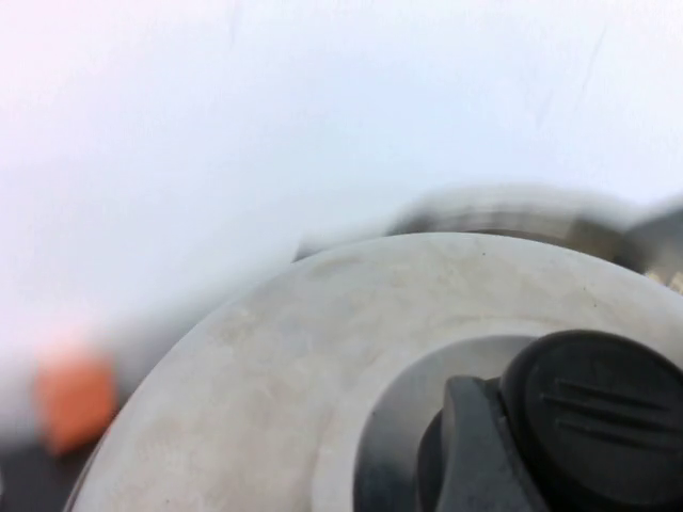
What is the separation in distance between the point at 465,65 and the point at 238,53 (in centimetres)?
18.4

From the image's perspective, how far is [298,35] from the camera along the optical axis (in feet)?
1.252

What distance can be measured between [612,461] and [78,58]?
0.308 m

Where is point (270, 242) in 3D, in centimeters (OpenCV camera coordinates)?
(-4.7, -1.6, 45.6)

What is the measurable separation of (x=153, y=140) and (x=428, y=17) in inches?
7.92

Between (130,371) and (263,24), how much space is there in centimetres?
24.5

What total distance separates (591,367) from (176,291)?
358 millimetres

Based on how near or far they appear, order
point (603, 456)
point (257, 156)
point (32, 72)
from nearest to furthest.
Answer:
1. point (603, 456)
2. point (32, 72)
3. point (257, 156)

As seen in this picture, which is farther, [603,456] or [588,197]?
[588,197]

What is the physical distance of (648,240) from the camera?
2.325 feet

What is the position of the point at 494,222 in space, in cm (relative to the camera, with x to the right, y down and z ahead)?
(14.2, -3.8, 58.4)

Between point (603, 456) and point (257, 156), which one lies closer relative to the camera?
point (603, 456)

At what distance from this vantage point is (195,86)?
359 millimetres

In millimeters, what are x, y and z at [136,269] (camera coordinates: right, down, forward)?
(-126, 3, 404)

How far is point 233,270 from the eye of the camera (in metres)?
0.449

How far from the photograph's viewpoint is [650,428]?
3.86 inches

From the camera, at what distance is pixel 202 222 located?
1.355ft

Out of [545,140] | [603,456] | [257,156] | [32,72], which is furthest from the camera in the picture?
[545,140]

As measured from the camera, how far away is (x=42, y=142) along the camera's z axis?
330 millimetres

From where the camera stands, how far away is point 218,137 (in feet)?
1.261

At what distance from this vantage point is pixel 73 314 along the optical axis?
39.6 cm

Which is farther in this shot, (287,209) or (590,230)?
(590,230)

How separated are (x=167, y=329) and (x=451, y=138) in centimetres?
25.6
